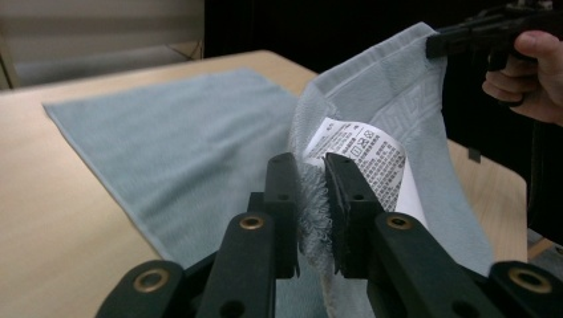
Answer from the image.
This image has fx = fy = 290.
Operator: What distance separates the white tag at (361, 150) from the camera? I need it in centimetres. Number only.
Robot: 13.3
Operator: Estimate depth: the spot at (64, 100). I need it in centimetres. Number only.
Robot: 37.5
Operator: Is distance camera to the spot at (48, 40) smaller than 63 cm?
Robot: no
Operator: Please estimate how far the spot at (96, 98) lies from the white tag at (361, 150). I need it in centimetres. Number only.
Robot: 39.5
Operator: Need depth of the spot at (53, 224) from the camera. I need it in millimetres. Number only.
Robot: 239
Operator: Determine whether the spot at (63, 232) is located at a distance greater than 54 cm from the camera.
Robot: no
